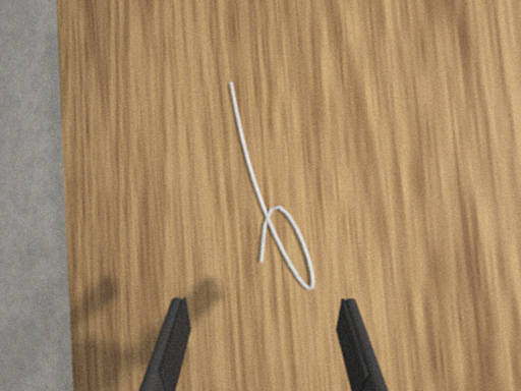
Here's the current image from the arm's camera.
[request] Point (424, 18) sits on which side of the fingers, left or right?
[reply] right
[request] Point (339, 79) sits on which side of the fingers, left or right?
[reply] right
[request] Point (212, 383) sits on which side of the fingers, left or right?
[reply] left
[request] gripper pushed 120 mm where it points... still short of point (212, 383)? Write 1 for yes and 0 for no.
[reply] 0
